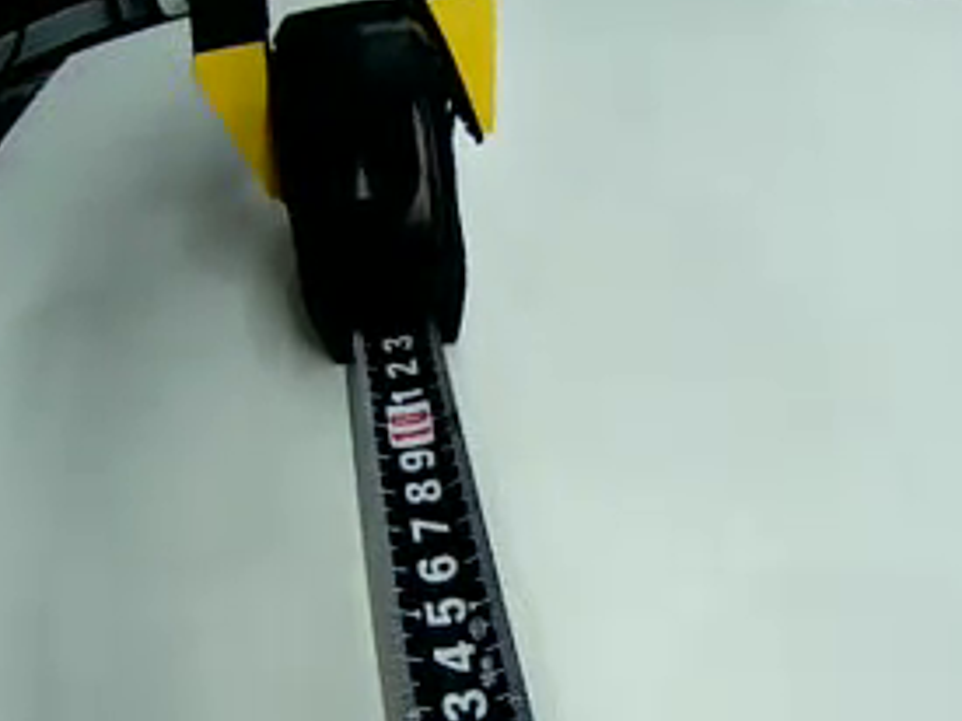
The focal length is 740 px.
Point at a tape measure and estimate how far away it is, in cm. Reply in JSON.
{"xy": [460, 708], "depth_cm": 12.5}
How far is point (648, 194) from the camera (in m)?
0.25
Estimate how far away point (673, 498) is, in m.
0.17
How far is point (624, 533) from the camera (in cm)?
16.8
